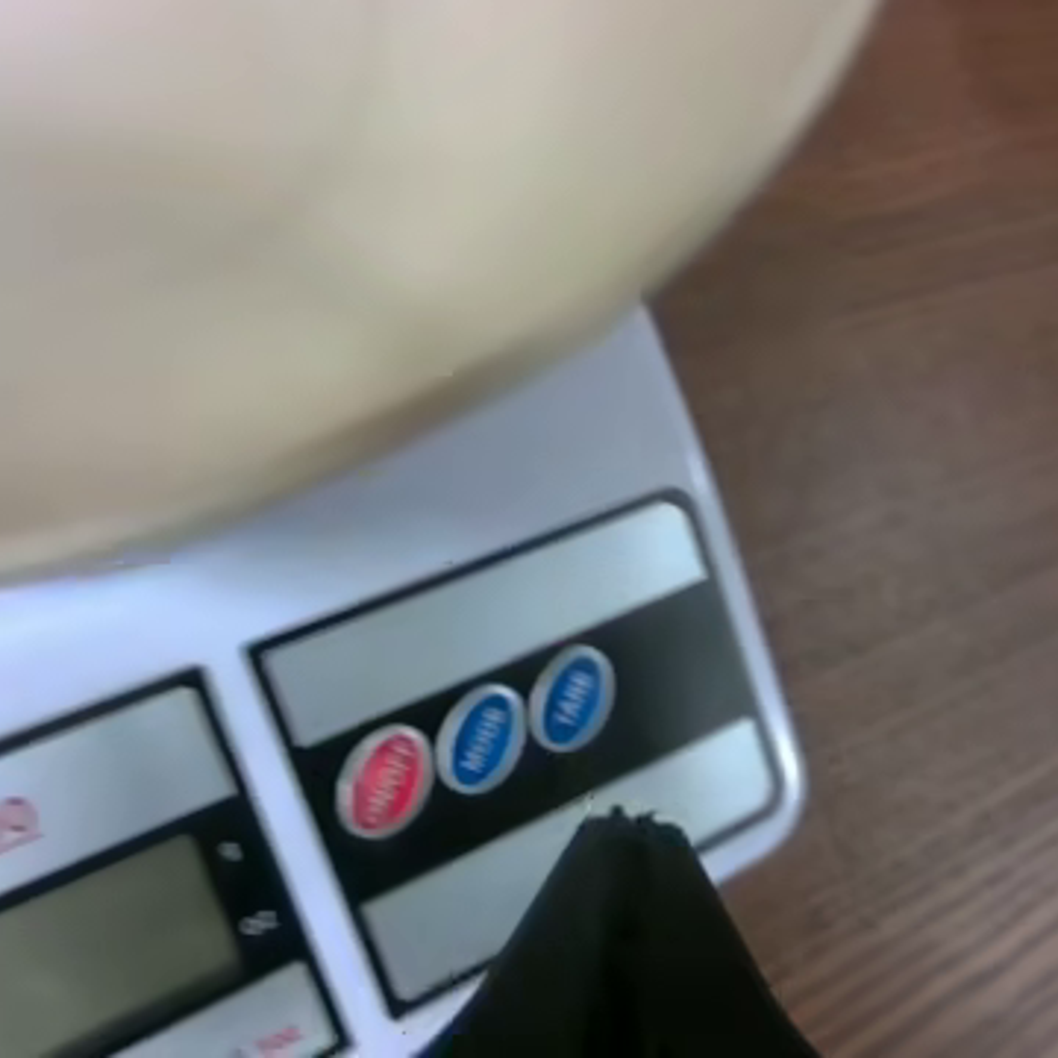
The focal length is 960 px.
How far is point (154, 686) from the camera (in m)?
0.12
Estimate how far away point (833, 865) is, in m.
0.17
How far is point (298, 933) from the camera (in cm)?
12.3
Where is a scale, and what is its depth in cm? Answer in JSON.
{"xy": [148, 806], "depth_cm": 11.6}
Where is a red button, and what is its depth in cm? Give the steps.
Pixel: (389, 762)
Endpoints: (384, 730), (384, 836)
Size in the image = 836 − 730 = 106 px
Physical size ≈ 1.4 cm
Distance = focal length × physical size ÷ size in the image = 960 × 1.4 ÷ 106 = 12.7 cm
